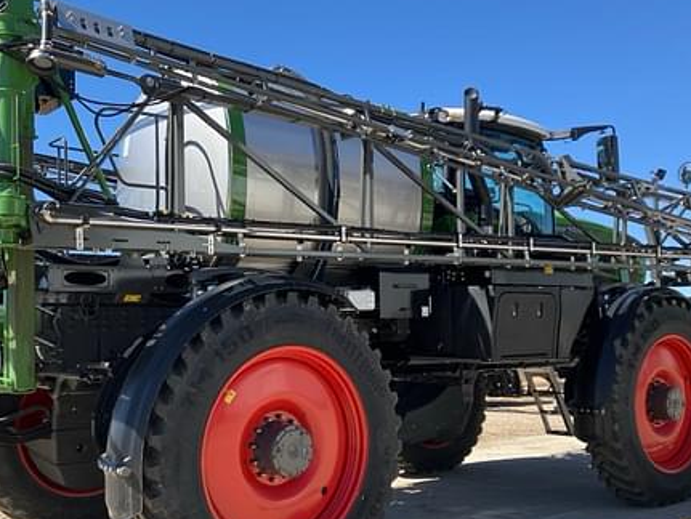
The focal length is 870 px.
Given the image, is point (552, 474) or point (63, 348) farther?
point (552, 474)

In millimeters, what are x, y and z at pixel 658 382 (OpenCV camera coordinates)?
(2517, 994, 7134)

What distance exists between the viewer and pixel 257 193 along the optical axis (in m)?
5.27

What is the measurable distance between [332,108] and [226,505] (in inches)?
95.2

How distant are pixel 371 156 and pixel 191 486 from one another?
2587mm

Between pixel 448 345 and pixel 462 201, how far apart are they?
1049 millimetres

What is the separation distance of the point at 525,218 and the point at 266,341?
3.31 m

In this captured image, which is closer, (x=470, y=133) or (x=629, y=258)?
(x=470, y=133)

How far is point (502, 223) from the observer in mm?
6552

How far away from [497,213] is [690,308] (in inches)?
80.0

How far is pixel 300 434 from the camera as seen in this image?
15.0ft

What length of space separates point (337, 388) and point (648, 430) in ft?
10.8

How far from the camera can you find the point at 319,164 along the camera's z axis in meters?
5.60

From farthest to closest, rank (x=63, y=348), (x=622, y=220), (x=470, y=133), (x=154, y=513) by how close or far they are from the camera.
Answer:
(x=622, y=220) → (x=470, y=133) → (x=63, y=348) → (x=154, y=513)

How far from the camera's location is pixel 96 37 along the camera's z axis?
430cm

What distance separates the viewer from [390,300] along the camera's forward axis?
588cm

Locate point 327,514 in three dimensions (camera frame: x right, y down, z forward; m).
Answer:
(-0.10, 1.41, 4.74)

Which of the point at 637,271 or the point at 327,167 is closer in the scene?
the point at 327,167

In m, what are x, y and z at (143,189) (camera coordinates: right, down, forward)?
(-1.27, -0.44, 5.44)

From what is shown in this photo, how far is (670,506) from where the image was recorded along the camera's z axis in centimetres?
690

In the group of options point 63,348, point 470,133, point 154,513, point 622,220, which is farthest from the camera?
point 622,220

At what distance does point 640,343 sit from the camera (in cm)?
685

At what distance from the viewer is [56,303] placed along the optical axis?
16.6 ft
